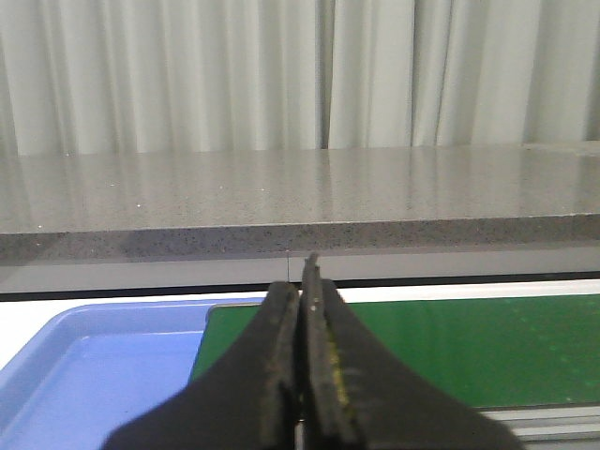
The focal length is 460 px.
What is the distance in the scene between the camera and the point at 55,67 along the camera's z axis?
101.5 centimetres

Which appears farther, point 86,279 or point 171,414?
point 86,279

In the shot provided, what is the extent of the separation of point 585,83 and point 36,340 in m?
1.201

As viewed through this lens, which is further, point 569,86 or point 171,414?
point 569,86

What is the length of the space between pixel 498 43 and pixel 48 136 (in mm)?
1031

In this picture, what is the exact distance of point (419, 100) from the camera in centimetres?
107.4

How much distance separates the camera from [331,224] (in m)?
0.583

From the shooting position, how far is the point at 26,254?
1.866ft

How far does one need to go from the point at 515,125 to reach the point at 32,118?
3.620 ft

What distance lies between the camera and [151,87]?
1035 millimetres

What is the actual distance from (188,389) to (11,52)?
45.20 inches

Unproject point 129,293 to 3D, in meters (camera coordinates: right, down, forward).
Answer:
(-0.220, 0.113, 0.599)

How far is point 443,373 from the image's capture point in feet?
1.124

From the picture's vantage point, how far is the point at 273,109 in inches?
41.38

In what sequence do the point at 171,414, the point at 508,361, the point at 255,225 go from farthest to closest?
the point at 255,225 > the point at 508,361 > the point at 171,414

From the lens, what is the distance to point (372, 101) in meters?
1.052

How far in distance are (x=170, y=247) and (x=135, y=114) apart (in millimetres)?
567

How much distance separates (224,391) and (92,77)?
3.606 ft

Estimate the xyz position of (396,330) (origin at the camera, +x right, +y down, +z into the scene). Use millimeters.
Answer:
(82, 106, 397)

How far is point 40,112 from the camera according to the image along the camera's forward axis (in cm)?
102.9

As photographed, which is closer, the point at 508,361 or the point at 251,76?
the point at 508,361

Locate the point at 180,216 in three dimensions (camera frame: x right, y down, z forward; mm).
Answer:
(-159, 13, 614)

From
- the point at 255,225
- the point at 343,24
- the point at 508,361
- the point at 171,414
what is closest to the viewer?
the point at 171,414
